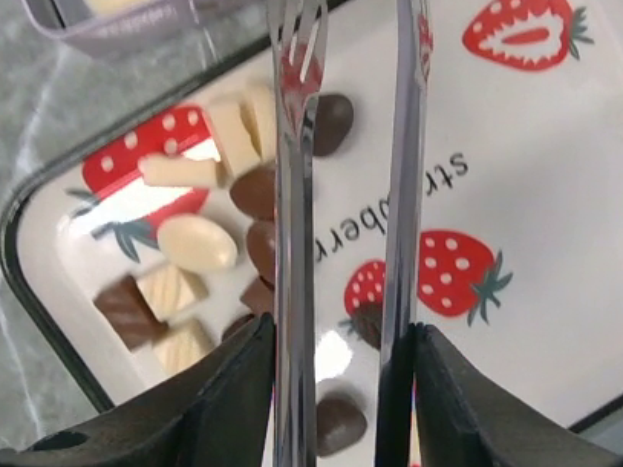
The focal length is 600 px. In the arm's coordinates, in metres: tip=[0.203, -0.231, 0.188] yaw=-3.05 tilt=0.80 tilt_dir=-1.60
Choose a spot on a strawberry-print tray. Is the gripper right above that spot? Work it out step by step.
Strawberry-print tray: at (593, 247)
Spot straight below the gripper: (319, 265)
Error right in the image ≈ 0.152 m
Error up in the image ≈ 0.010 m
Image right, in the arm's axes = (cos(yaw), sin(yaw)) = (cos(-3.05), sin(-3.05)) = (-0.996, -0.091)
Image up, in the arm's axes = (-sin(yaw), cos(yaw)) = (0.091, -0.996)
Move = error right * image right + error up * image up = 0.152 * (-0.996, -0.091) + 0.010 * (0.091, -0.996) = (-0.150, -0.024) m
New position = tip + move = (0.203, -0.231) + (-0.150, -0.024) = (0.053, -0.255) m
Length of the move = sqrt((-0.150)^2 + (-0.024)^2) = 0.152 m
Lined up (within 0.02 m)? 0.152 >= 0.02, so no
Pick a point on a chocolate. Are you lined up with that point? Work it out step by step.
Chocolate: at (123, 305)
Spot straight below the gripper: (319, 265)
Error right in the image ≈ -0.099 m
Error up in the image ≈ -0.018 m
Image right, in the arm's axes = (cos(yaw), sin(yaw)) = (cos(-3.05), sin(-3.05)) = (-0.996, -0.091)
Image up, in the arm's axes = (-sin(yaw), cos(yaw)) = (0.091, -0.996)
Move = error right * image right + error up * image up = -0.099 * (-0.996, -0.091) + (-0.018) * (0.091, -0.996) = (0.097, 0.027) m
New position = tip + move = (0.203, -0.231) + (0.097, 0.027) = (0.300, -0.204) m
Length of the move = sqrt(0.097^2 + 0.027^2) = 0.101 m
Lined up (within 0.02 m)? 0.101 >= 0.02, so no
